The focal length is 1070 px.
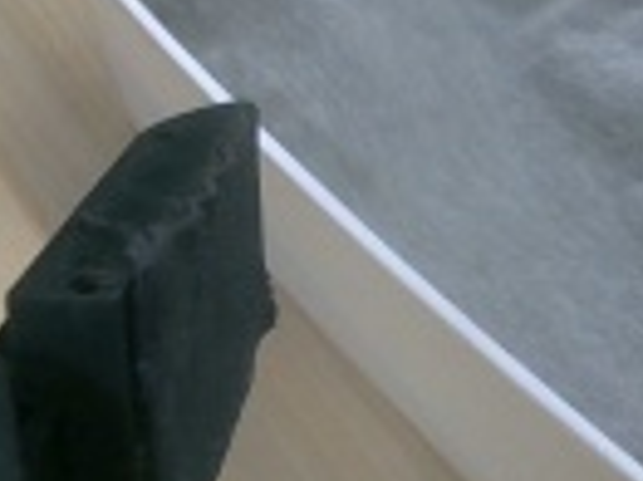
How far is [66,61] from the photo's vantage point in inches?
13.18

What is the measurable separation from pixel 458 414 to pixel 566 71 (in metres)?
0.111

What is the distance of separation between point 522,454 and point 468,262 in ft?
0.261

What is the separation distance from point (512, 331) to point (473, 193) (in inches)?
1.51

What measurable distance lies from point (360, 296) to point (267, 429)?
0.222ft

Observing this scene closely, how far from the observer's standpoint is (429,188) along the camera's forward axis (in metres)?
0.259

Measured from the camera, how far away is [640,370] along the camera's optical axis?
239mm

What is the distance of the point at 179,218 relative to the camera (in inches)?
2.62

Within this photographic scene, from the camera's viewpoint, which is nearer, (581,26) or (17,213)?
(581,26)

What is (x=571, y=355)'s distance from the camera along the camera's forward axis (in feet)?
0.788

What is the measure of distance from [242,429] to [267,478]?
0.044 ft

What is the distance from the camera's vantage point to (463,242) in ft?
0.833

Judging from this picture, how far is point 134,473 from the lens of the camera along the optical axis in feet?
0.225

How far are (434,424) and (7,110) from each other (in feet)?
0.556

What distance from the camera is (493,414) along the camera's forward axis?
0.175m

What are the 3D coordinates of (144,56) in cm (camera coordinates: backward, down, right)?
(-22.1, -3.8, -3.5)

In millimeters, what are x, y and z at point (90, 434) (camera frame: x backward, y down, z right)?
(-67, 11, -13)

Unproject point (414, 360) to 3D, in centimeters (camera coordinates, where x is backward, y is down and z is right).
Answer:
(-19.8, 2.1, 1.8)

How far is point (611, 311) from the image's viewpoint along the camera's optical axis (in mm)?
248
